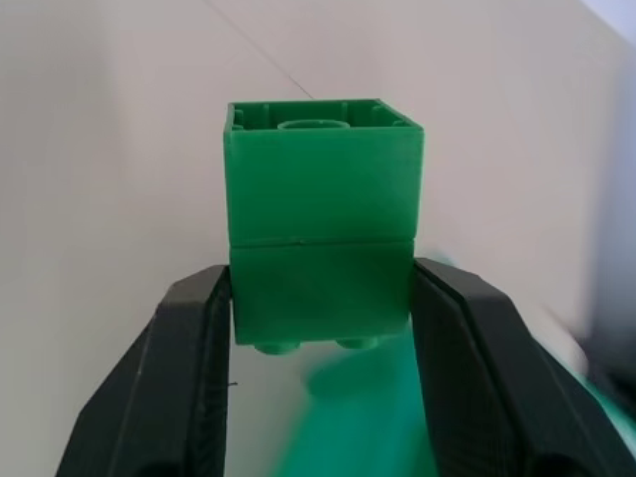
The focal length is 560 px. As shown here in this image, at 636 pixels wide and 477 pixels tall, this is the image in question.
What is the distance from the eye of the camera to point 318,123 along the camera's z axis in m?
0.098

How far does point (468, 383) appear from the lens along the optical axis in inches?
2.72

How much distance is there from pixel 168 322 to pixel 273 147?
0.106 ft

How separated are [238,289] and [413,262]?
30 millimetres

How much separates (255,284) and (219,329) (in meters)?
0.018

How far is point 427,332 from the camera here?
8.9 centimetres

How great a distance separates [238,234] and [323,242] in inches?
0.56

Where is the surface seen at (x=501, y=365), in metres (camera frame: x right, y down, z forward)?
(0.021, 0.015, 0.065)

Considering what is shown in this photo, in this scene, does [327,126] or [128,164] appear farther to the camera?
[128,164]

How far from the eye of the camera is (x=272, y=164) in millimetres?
89

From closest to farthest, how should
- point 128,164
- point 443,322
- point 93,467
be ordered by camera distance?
1. point 93,467
2. point 443,322
3. point 128,164

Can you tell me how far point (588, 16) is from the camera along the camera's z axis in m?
0.590

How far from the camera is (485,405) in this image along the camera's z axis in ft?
0.210

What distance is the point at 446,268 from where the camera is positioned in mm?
93

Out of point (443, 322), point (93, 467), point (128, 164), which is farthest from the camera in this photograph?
point (128, 164)

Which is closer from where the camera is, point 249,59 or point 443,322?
point 443,322

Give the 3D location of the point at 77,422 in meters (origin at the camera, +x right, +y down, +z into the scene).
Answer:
(-0.027, 0.021, 0.062)

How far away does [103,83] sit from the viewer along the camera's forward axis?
25.1 cm

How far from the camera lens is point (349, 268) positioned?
0.316ft

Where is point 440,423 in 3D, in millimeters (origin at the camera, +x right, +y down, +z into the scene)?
(17, 26, 79)

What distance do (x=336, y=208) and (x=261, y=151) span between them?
0.015 meters

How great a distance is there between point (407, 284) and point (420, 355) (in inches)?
0.49
